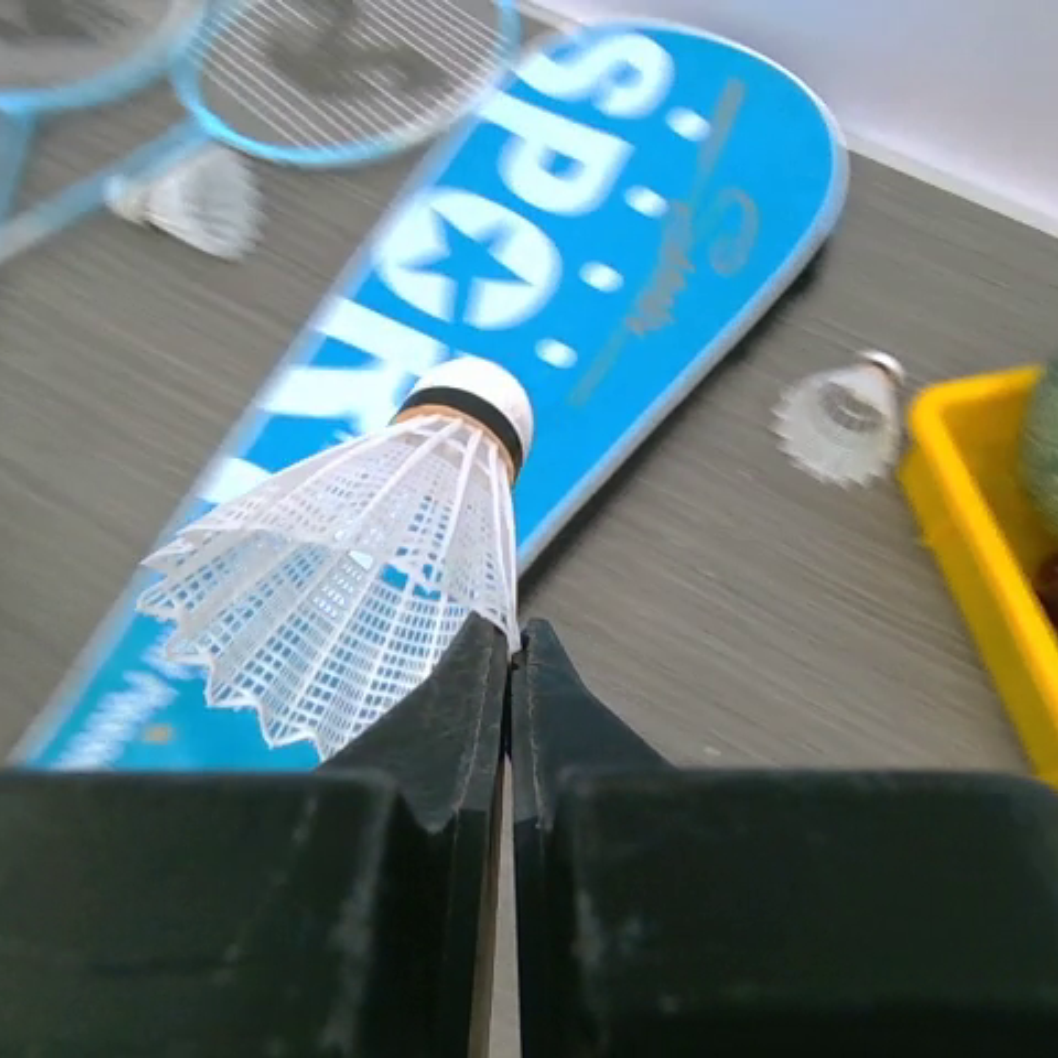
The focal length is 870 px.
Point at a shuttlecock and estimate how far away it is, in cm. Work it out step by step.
Location: (836, 419)
Edges: (835, 481), (839, 371)
Apparent size = sqrt((839 - 835)**2 + (481 - 371)**2) = 110 px
Actual size ~ 6.1 cm
Distance = focal length * actual size / apparent size = 870 * 6.1 / 110 = 48.2 cm
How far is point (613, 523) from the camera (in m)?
0.456
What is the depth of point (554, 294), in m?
0.505
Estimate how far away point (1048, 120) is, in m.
0.529
